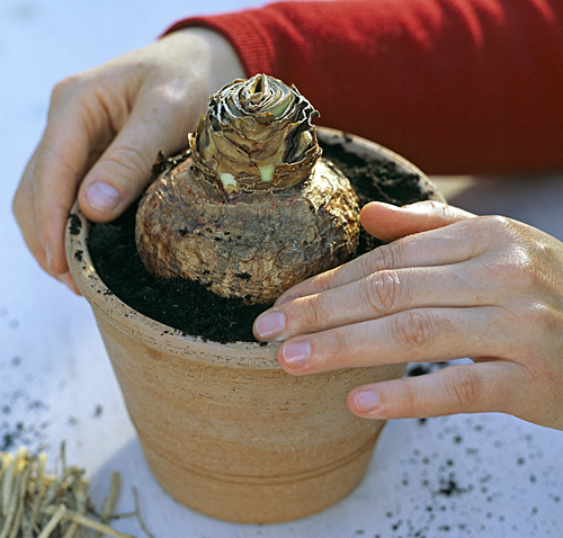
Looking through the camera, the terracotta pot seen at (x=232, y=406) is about 384 millimeters away.
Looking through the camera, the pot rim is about 361 millimeters away.
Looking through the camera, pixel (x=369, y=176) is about 457 millimeters away.
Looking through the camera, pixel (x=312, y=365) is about 355 millimeters away.
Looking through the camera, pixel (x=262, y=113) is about 361 millimeters away.
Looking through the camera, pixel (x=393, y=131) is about 547 millimeters away.
